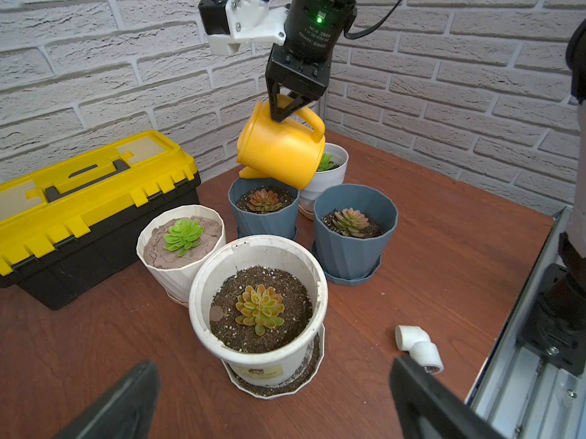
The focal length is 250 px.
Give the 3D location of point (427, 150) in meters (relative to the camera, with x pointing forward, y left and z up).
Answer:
(0.781, -0.404, 0.194)

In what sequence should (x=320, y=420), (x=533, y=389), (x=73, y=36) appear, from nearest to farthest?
1. (x=320, y=420)
2. (x=533, y=389)
3. (x=73, y=36)

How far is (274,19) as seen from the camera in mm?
284

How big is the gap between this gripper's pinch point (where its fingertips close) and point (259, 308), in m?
0.216

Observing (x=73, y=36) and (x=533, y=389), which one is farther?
(x=73, y=36)

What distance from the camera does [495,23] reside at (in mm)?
571

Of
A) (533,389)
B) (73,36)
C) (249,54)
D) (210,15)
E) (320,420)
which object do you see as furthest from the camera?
(249,54)

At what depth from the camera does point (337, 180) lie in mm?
547

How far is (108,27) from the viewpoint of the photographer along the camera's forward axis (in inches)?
17.97

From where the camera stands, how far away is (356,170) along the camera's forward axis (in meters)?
0.740

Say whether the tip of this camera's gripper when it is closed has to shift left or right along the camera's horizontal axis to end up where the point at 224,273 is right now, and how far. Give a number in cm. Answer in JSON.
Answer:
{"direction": "left", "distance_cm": 9.4}

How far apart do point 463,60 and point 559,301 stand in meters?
0.527

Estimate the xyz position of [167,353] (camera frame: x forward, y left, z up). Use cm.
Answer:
(37.1, 19.8, -19.9)

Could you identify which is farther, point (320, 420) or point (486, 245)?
point (486, 245)

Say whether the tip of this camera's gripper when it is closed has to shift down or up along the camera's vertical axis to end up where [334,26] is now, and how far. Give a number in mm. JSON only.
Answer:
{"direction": "up", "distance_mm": 241}

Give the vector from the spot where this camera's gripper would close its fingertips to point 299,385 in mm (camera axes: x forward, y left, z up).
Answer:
(249, -14, -166)

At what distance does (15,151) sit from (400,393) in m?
0.680

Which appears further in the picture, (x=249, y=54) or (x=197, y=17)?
(x=249, y=54)

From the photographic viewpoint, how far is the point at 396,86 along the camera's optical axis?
0.768 m

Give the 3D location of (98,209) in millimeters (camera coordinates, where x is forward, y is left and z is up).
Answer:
(398, 332, 15)

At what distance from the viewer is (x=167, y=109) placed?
59.3 centimetres

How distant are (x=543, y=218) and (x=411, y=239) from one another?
0.320 metres

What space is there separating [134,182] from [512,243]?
2.494 feet

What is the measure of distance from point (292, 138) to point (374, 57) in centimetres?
58.1

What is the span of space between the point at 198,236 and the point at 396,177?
22.20 inches

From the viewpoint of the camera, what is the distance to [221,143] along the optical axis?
2.453 ft

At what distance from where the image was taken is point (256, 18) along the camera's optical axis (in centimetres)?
27.7
